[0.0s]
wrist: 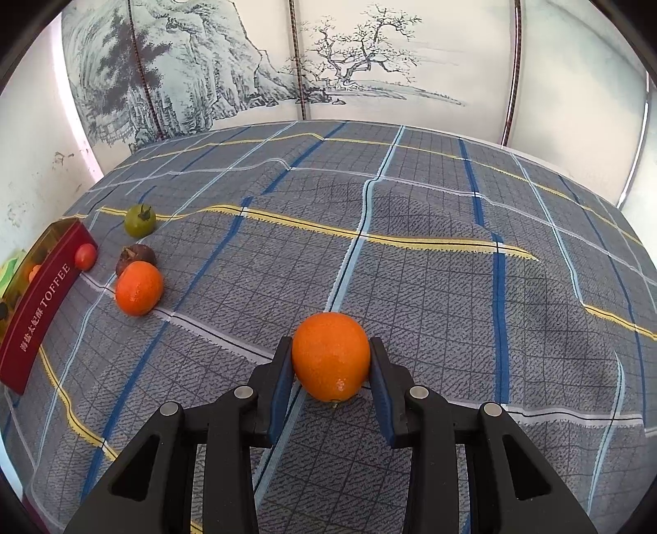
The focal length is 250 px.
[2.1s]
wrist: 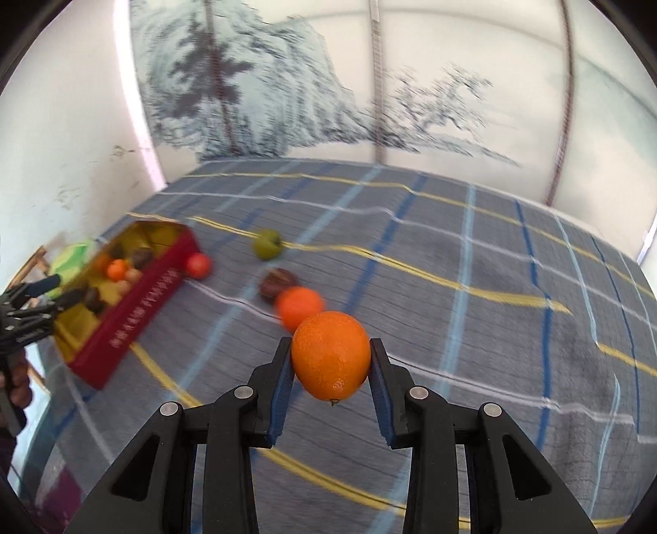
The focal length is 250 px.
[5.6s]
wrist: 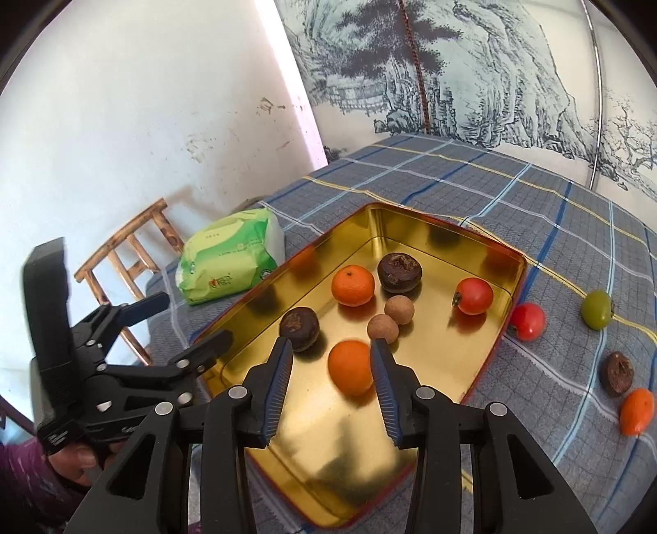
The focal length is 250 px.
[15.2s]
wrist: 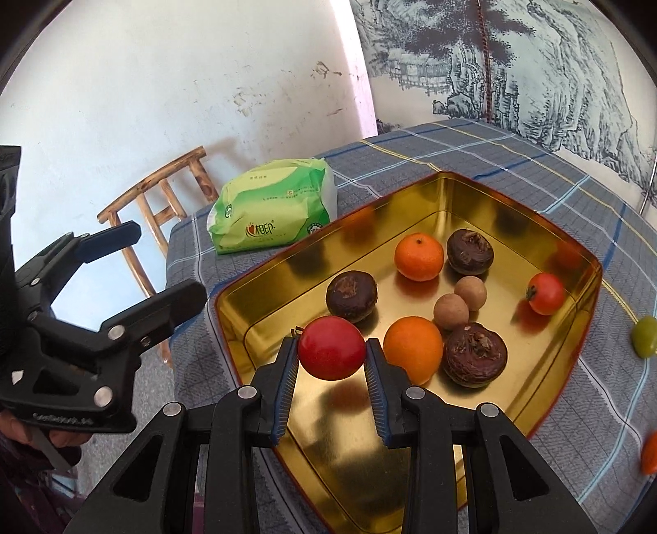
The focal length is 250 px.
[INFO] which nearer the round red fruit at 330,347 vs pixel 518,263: round red fruit at 330,347
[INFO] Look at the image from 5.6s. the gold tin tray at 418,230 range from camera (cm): 24.5
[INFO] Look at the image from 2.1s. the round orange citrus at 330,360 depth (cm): 9.6
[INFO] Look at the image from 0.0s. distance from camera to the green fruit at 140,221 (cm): 20.0
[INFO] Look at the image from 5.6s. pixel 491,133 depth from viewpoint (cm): 47.7
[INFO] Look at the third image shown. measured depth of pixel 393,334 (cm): 18.7
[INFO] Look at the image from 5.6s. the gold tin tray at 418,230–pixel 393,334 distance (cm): 11.8
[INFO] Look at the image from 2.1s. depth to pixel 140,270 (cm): 28.7
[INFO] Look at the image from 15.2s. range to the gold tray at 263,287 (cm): 17.6
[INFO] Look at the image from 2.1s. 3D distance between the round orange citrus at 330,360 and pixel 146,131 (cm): 128.5
